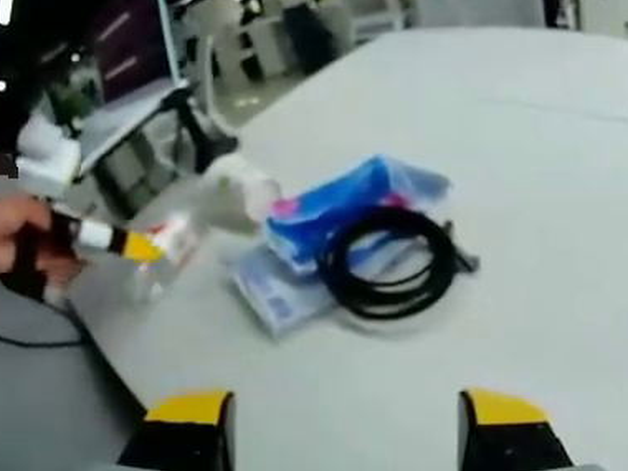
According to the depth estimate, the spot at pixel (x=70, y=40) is 328.5 cm from the camera.
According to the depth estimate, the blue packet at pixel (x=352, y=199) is 31.2 cm from the camera.
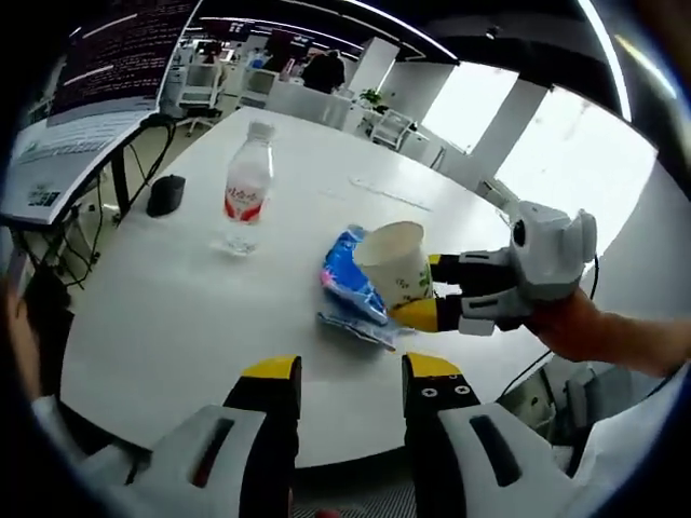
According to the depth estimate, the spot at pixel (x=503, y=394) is 28.1 cm from the camera.
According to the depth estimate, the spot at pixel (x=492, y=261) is 20.3 cm from the camera.
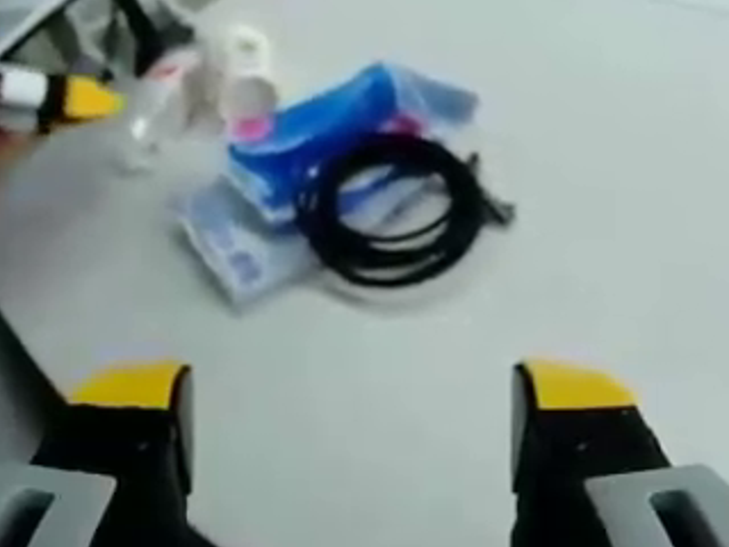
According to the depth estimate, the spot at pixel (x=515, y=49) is 37.4 cm from the camera.
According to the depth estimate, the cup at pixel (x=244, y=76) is 34.4 cm from the camera.
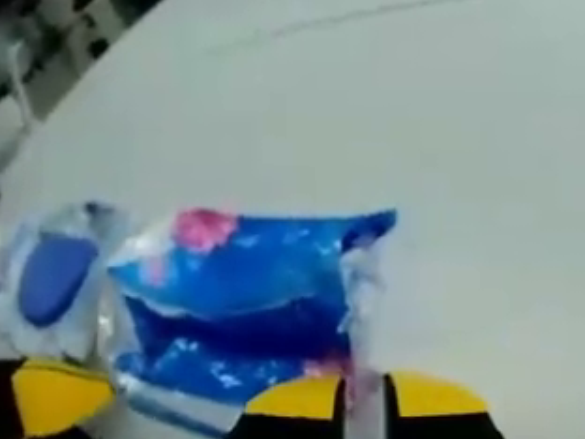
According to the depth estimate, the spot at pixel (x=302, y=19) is 36.9 cm from the camera.
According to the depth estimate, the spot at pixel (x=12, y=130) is 154.7 cm from the camera.
